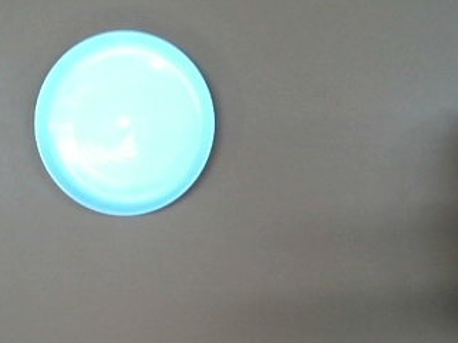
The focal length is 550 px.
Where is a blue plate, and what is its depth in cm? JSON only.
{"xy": [127, 124], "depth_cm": 57.7}
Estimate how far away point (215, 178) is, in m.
0.58
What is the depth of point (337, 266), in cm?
59.1
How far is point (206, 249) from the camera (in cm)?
59.4
